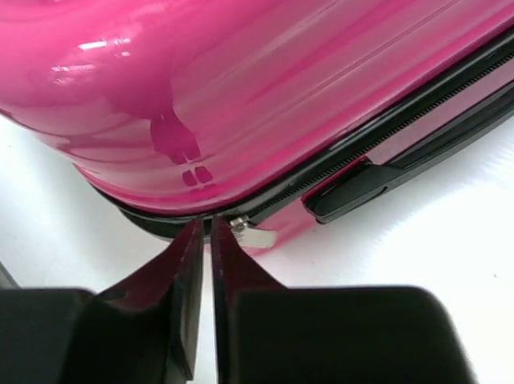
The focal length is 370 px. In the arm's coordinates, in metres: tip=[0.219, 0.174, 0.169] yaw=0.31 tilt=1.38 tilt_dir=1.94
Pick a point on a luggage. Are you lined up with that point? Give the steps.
Luggage: at (200, 64)
Going straight down, the gripper lands at: (274, 291)
Error right in the picture ≈ 0.020 m, after correcting for the viewing angle (in raw pixels, the point is left of the landing spot)
Error up in the picture ≈ 0.022 m
Picture right, in the arm's axes = (cos(yaw), sin(yaw)) = (cos(0.31), sin(0.31)) = (0.952, 0.305)
Picture up, in the arm's axes = (-sin(yaw), cos(yaw)) = (-0.305, 0.952)
Move = error right · picture right + error up · picture up = 0.020 · (0.952, 0.305) + 0.022 · (-0.305, 0.952) = (0.012, 0.027) m
New position = tip + move = (0.219, 0.174) + (0.012, 0.027) = (0.231, 0.201) m
Distance to move = √(0.012² + 0.027²) = 0.030 m
Lined up (within 0.02 m)? 0.030 ≥ 0.02, so no
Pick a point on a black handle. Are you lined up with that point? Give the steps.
Black handle: at (357, 189)
Going straight down, the gripper lands at: (274, 291)
Error right in the picture ≈ 0.064 m
Error up in the picture ≈ 0.037 m
Picture right, in the arm's axes = (cos(yaw), sin(yaw)) = (cos(0.31), sin(0.31)) = (0.952, 0.305)
Picture up, in the arm's axes = (-sin(yaw), cos(yaw)) = (-0.305, 0.952)
Move = error right · picture right + error up · picture up = 0.064 · (0.952, 0.305) + 0.037 · (-0.305, 0.952) = (0.050, 0.055) m
New position = tip + move = (0.219, 0.174) + (0.050, 0.055) = (0.269, 0.229) m
Distance to move = √(0.050² + 0.055²) = 0.074 m
Lined up (within 0.02 m)? 0.074 ≥ 0.02, so no
